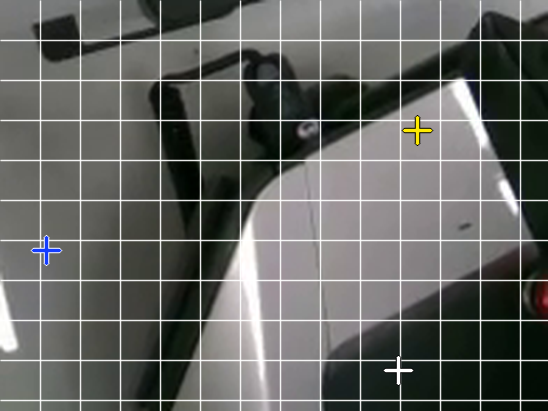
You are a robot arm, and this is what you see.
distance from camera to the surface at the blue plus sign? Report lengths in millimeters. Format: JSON {"estimate_mm": 587}
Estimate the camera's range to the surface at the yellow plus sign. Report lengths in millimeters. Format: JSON {"estimate_mm": 486}
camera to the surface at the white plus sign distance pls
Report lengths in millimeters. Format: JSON {"estimate_mm": 504}
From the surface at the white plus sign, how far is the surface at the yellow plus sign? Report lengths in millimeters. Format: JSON {"estimate_mm": 123}
